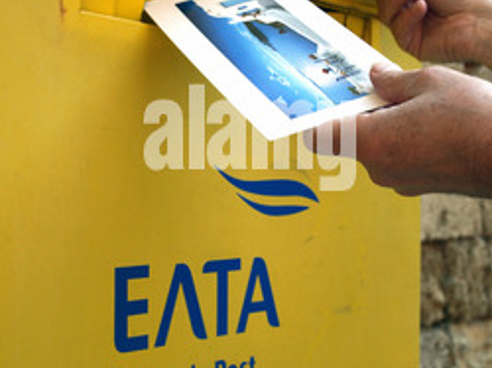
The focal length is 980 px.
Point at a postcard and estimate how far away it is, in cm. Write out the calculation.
Pixel: (270, 52)
Edges: (152, 0), (382, 105)
Size in pixels = √((382 − 152)² + (105 − 0)²) = 253 px
Physical size ≈ 17.1 cm
Distance from the camera = focal length × physical size ÷ size in pixels = 980 × 17.1 ÷ 253 = 66.2 cm
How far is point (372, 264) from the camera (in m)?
0.788
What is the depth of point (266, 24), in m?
0.682
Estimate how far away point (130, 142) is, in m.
0.644
